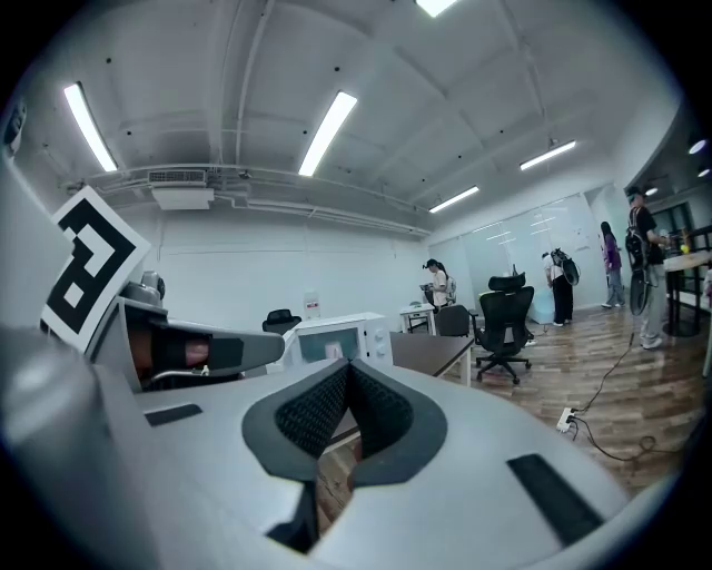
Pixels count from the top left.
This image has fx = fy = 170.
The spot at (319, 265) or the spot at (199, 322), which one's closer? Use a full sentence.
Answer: Out of the spot at (199, 322) and the spot at (319, 265), closest to the camera is the spot at (199, 322).
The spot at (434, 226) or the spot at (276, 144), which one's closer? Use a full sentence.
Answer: Out of the spot at (276, 144) and the spot at (434, 226), closest to the camera is the spot at (276, 144).
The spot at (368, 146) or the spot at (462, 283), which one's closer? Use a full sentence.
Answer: Out of the spot at (462, 283) and the spot at (368, 146), closest to the camera is the spot at (368, 146).
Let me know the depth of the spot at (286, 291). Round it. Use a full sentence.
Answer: From where the picture was taken, the spot at (286, 291) is about 2.8 metres away.
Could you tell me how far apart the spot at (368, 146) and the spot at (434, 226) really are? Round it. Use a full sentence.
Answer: The segment joining the spot at (368, 146) and the spot at (434, 226) has a length of 3.1 metres.
